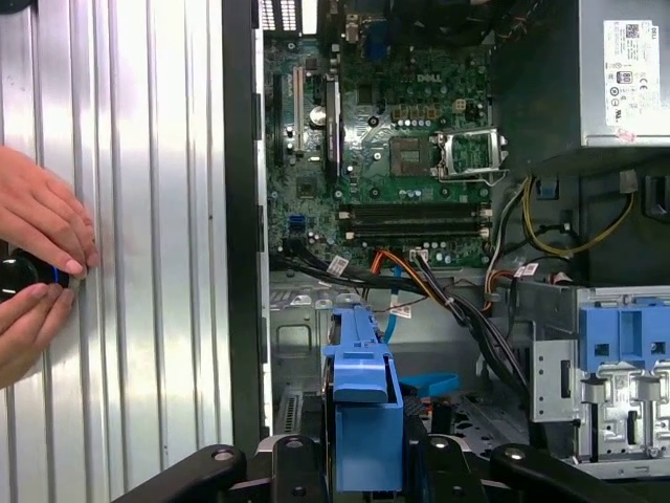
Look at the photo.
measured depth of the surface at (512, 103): 0.408 m
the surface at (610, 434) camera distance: 0.304 m
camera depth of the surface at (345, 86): 0.435 m
